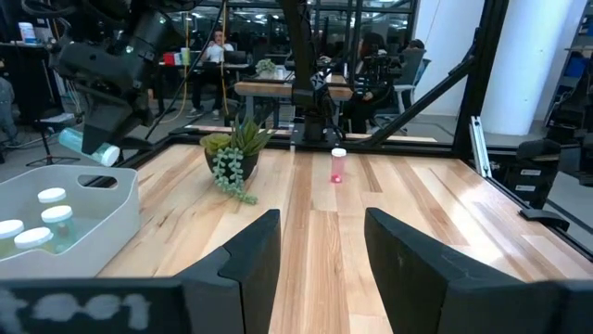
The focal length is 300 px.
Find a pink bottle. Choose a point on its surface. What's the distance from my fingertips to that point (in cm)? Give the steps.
Where the fingertips would meet: at (326, 222), depth ≈ 11.0 cm
Pink bottle: at (338, 152), depth ≈ 57.7 cm
Ahead = object depth - fingertip depth = 57.7 - 11.0 = 46.7 cm
Right of the fingertips ≈ 6.6 cm
Down from the fingertips ≈ -5.3 cm
Total distance = √(ahead² + right² + down²) = √(46.7² + 6.6² + (-5.3)²) = 47.5 cm
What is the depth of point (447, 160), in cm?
73.1
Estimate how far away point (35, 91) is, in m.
3.047
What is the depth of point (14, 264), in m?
0.231
